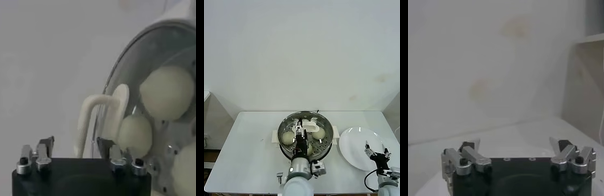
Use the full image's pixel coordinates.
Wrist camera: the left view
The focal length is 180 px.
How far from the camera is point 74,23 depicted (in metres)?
0.530

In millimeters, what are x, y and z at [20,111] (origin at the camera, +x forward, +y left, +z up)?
(524, 245, -43)

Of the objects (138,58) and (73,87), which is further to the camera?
(73,87)

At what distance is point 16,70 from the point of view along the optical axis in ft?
1.646

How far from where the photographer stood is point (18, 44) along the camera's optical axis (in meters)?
0.495

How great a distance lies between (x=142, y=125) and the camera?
0.310 meters

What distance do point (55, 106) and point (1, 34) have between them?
27.3 centimetres

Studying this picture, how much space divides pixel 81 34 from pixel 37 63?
0.163 m

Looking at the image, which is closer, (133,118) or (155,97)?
(155,97)

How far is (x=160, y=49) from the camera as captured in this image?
0.890 feet

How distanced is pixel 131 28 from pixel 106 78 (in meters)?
0.174

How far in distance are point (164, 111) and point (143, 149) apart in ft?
0.265

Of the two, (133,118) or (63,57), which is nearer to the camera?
(133,118)

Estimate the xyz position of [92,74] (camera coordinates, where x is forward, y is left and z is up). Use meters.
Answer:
(0.560, 0.020, 0.073)

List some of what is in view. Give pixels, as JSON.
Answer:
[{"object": "round glass lid", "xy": [112, 115]}]

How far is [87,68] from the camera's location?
0.554 meters

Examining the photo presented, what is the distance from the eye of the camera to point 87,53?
21.60 inches

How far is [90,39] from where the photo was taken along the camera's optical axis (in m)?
0.547
